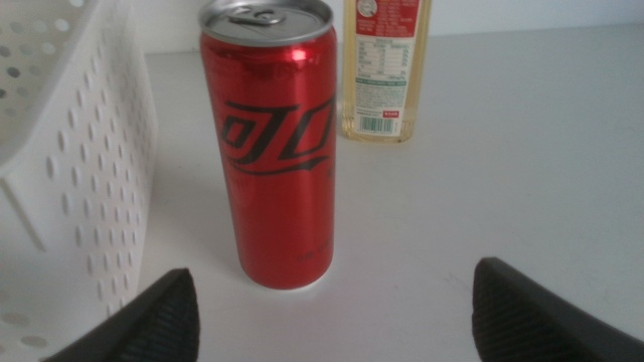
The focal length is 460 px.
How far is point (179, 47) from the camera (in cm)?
52.6
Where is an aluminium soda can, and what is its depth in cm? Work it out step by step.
Position in the image: (280, 151)
Endpoints: (218, 144), (335, 144)
Size in the image = 335 − 218 = 117 px
Physical size ≈ 5.2 cm
Distance = focal length × physical size ÷ size in the image = 460 × 5.2 ÷ 117 = 20.4 cm
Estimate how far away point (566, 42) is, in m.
0.54
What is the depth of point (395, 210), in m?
0.31
